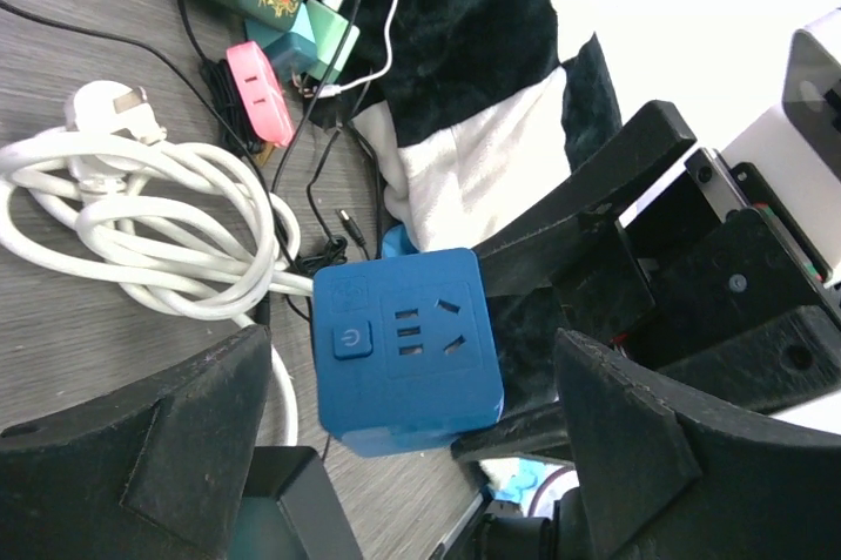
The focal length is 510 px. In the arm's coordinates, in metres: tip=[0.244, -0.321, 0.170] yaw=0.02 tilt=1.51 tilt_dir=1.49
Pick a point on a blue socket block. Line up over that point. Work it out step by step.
Blue socket block: at (404, 351)
Where the gripper would land: (337, 362)
Gap right in the picture ≈ 0.011 m
Gap up in the picture ≈ 0.004 m
Picture right, in the arm's axes = (cos(yaw), sin(yaw)) = (cos(0.02), sin(0.02)) = (1.000, 0.020)
Picture up, in the arm's axes = (-sin(yaw), cos(yaw)) = (-0.020, 1.000)
Move = gap right · picture right + gap up · picture up = 0.011 · (1.000, 0.020) + 0.004 · (-0.020, 1.000) = (0.011, 0.004) m
New position = tip + move = (0.244, -0.321) + (0.011, 0.004) = (0.255, -0.317) m
Length of the move = √(0.011² + 0.004²) = 0.012 m
Lined up before the move (within 0.02 m)? 0.012 < 0.02, so yes
